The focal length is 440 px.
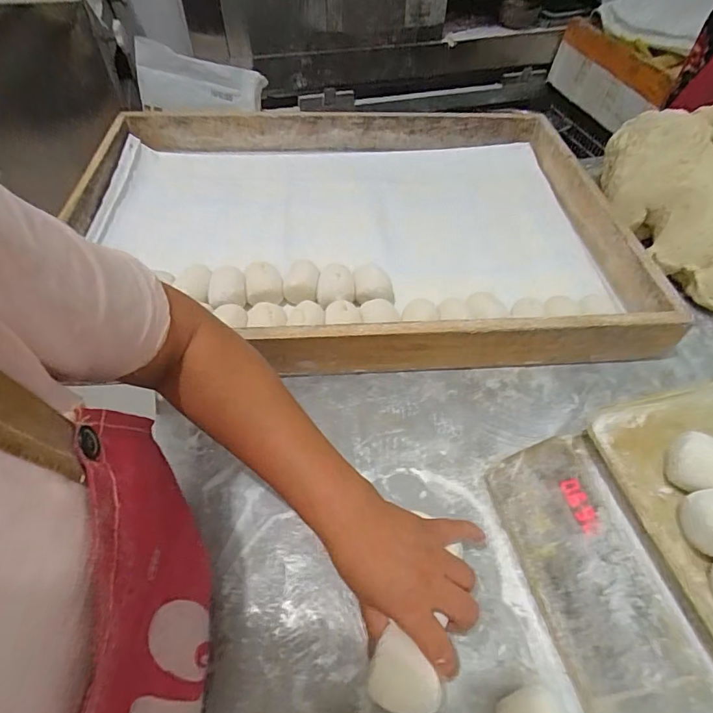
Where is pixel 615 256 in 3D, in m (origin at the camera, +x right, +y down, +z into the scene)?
(0.380, -0.147, 0.631)

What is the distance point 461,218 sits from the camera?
0.76 meters

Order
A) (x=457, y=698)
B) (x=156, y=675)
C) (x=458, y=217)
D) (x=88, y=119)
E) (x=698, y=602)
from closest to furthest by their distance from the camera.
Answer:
1. (x=156, y=675)
2. (x=698, y=602)
3. (x=457, y=698)
4. (x=458, y=217)
5. (x=88, y=119)

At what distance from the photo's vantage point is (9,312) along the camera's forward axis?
0.21 meters

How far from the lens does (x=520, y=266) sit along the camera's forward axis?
2.252 feet

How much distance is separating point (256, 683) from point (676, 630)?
1.071 ft

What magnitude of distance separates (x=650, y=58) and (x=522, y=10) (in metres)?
0.47

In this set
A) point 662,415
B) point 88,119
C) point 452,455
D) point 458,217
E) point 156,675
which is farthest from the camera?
point 88,119

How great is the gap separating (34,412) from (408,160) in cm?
78.7

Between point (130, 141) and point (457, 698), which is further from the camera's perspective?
point (130, 141)

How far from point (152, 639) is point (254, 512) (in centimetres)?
16.3

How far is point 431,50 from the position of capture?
4.909ft

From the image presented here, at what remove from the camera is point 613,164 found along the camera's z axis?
726 millimetres

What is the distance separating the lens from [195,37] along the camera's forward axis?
1418mm

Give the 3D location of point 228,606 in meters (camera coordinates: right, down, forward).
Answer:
(-0.111, 0.218, 0.402)

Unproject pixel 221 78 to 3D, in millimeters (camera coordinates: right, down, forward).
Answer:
(-375, -779, 1220)

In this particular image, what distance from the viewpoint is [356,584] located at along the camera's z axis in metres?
0.34

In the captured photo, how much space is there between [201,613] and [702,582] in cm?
36.8

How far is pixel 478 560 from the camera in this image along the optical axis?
1.405ft

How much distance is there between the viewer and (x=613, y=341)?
1.750 feet

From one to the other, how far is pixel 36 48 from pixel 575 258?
1.41m

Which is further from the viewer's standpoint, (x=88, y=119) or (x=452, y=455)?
(x=88, y=119)

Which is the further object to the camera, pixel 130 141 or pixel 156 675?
pixel 130 141
